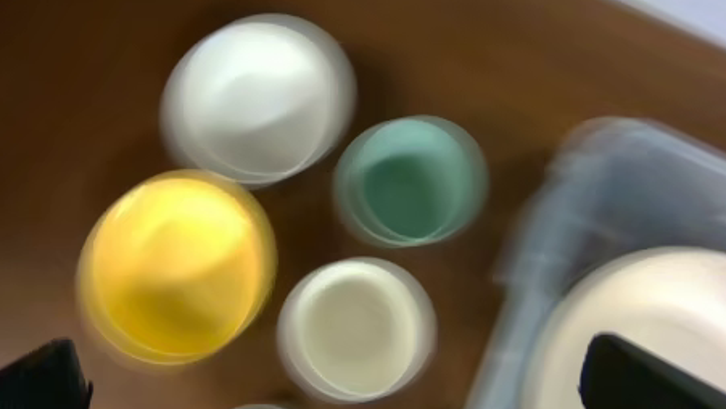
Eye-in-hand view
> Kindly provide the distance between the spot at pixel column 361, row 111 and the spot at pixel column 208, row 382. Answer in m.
0.232 m
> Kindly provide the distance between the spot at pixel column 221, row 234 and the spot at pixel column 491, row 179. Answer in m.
0.210 m
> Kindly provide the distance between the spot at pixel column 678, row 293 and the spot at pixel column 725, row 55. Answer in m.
0.223 m
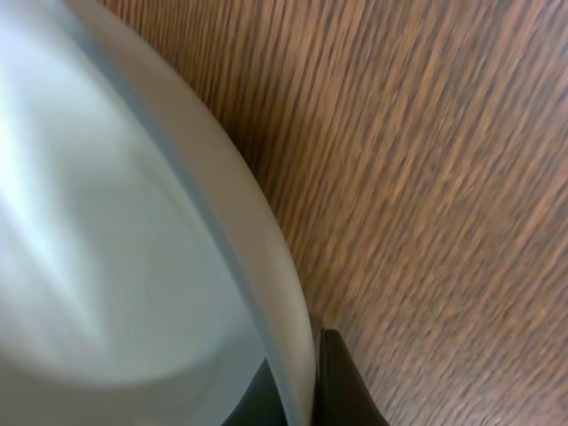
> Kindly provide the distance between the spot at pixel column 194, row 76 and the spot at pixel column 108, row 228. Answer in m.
0.055 m
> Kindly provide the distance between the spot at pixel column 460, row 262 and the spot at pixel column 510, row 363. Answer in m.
0.030 m
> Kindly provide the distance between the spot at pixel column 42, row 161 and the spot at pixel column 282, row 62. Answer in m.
0.081 m
